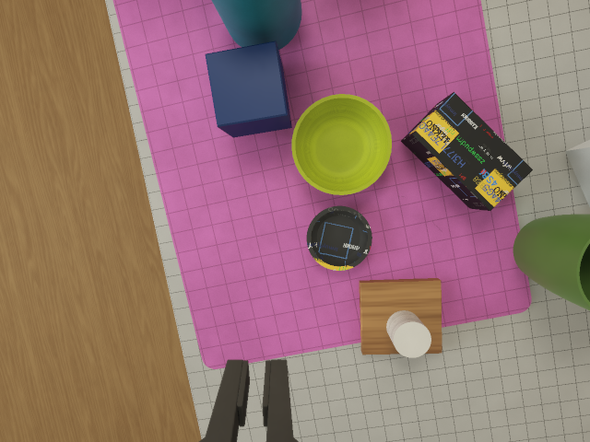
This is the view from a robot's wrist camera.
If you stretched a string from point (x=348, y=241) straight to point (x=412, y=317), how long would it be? 8.1 cm
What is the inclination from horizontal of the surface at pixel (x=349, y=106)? 60 degrees
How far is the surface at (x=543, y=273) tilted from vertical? 3 degrees
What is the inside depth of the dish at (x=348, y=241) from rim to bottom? 1.0 cm
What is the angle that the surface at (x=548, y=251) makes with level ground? 88 degrees
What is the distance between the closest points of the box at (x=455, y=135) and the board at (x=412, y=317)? 6.6 cm
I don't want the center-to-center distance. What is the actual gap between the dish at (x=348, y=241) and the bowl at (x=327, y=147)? 1.3 cm
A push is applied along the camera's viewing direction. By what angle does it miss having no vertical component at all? 84 degrees
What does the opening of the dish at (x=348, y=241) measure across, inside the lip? 4.9 cm
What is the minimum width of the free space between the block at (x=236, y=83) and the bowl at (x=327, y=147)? 0.5 cm
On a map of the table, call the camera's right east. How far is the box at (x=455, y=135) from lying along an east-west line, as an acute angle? 44 degrees
